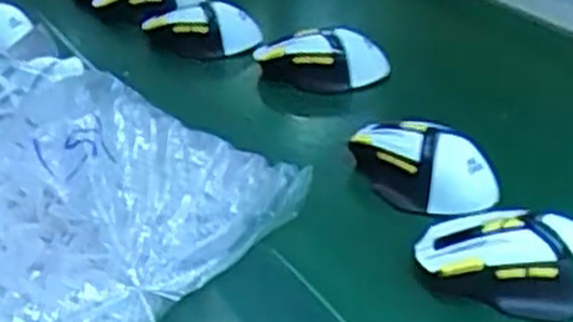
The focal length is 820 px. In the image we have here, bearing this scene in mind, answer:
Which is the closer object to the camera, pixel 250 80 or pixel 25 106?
pixel 25 106

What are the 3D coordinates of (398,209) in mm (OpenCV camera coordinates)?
(83, 36, 612)

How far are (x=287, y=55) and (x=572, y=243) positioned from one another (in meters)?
0.357

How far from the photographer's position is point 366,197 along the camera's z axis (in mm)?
633

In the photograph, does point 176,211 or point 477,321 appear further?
point 176,211

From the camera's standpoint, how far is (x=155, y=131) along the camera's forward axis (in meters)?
0.651

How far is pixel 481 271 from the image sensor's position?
504 mm

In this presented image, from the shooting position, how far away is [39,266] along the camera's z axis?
0.526 m

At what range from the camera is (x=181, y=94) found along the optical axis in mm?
877

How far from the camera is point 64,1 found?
1038 mm

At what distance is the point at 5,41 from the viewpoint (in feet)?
2.901

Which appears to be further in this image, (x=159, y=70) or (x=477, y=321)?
(x=159, y=70)

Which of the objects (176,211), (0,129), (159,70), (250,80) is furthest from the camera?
(159,70)

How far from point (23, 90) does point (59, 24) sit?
0.332 meters

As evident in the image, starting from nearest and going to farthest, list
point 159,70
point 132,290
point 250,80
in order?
point 132,290 < point 250,80 < point 159,70

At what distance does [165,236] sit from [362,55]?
36.6cm

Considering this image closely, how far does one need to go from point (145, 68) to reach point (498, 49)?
41.6cm

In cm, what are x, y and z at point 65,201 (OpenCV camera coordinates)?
(-15.8, 2.9, 57.7)

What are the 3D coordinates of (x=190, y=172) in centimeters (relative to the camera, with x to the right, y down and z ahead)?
(-7.1, 0.9, 60.0)

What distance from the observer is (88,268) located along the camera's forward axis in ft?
1.687

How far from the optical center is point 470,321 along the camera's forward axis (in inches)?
19.65

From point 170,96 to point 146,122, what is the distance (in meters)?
0.229

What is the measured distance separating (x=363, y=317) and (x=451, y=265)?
0.212 feet
